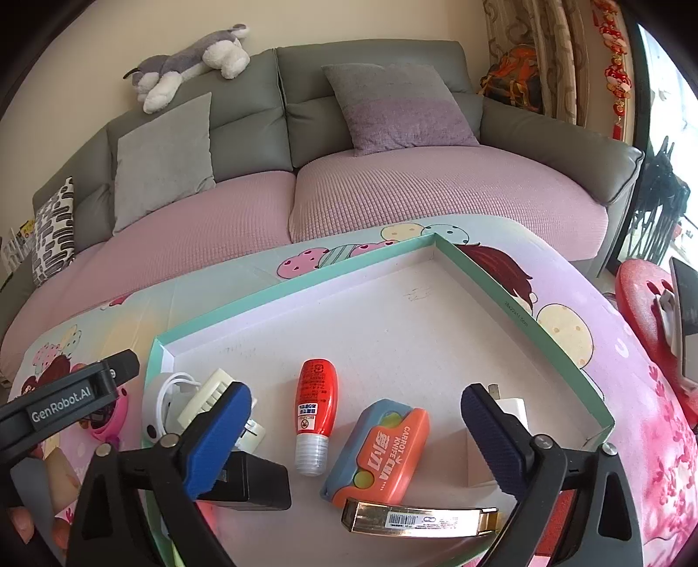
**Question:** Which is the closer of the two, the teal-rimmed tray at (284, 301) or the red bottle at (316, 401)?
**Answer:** the red bottle

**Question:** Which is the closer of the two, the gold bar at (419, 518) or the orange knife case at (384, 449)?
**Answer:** the gold bar

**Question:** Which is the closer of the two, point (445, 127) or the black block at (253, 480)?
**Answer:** the black block at (253, 480)

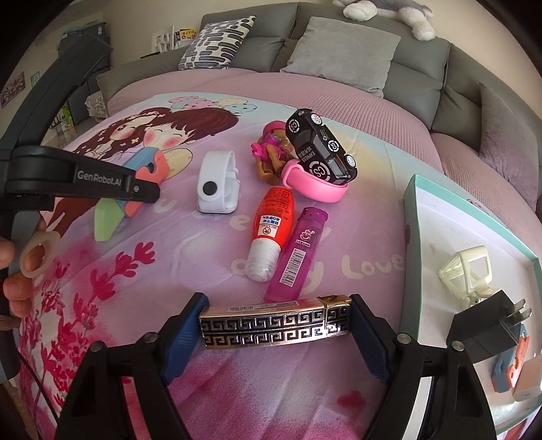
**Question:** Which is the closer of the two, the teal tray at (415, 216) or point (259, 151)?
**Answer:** the teal tray at (415, 216)

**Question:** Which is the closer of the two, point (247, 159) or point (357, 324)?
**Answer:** point (357, 324)

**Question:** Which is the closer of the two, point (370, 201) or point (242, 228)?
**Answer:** point (242, 228)

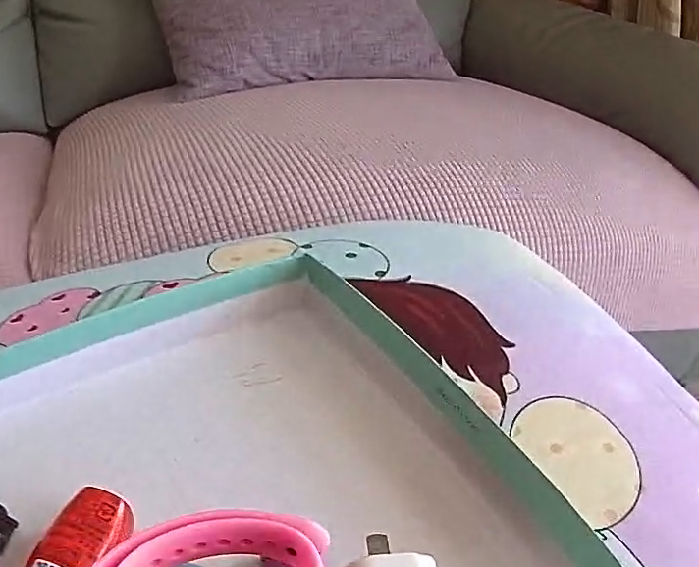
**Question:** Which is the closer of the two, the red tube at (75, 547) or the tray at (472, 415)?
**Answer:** the red tube

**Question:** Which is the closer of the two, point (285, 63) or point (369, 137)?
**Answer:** point (369, 137)

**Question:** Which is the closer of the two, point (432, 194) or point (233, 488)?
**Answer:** point (233, 488)

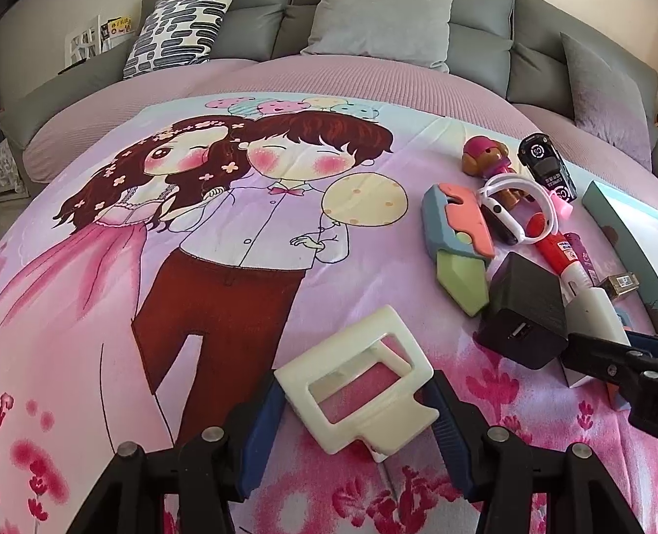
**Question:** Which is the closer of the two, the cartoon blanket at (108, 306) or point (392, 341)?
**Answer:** point (392, 341)

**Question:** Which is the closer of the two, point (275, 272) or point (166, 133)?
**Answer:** point (275, 272)

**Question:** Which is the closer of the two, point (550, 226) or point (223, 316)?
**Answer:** point (223, 316)

